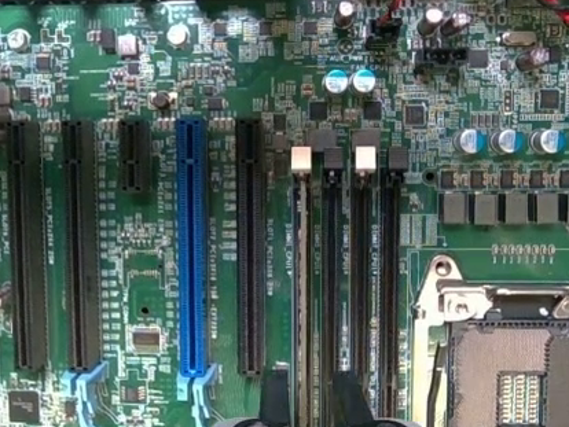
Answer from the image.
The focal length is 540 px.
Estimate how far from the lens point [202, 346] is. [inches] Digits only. 7.6
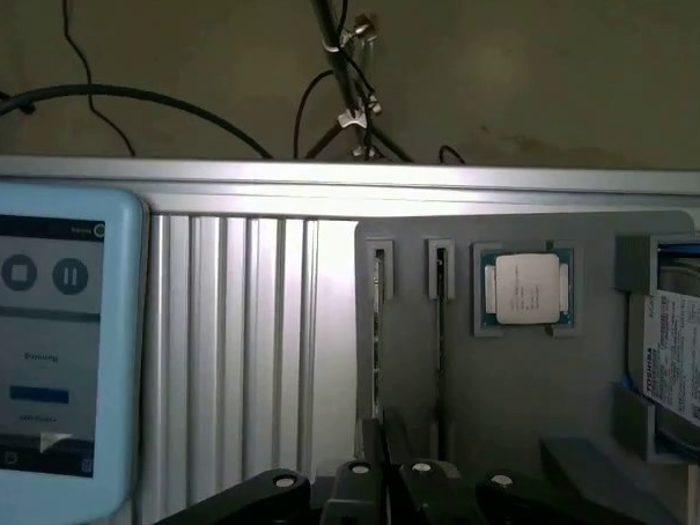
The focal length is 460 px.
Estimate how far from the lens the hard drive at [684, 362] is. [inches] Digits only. 9.1
